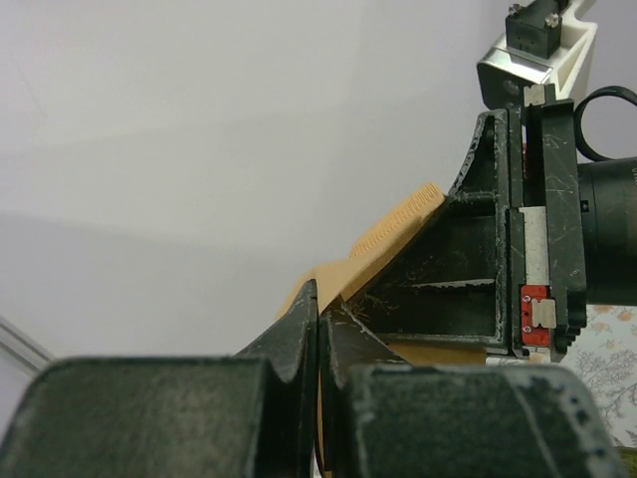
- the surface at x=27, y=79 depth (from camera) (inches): 21
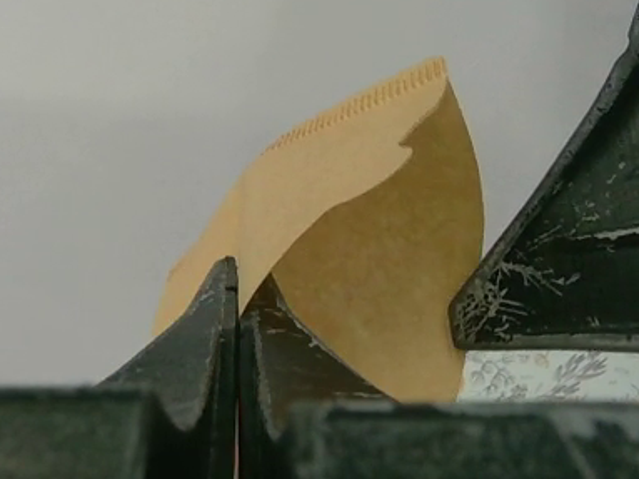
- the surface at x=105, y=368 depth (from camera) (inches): 29
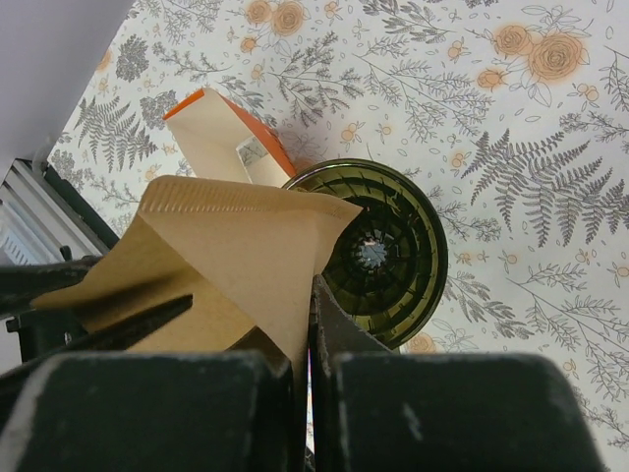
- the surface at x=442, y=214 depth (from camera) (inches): 15
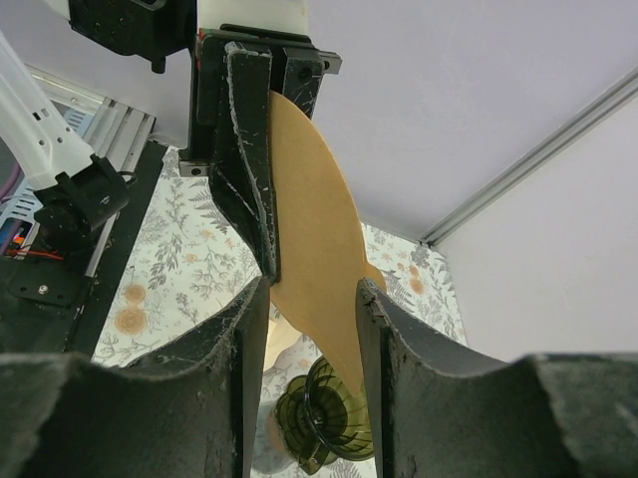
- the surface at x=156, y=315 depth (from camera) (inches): 22
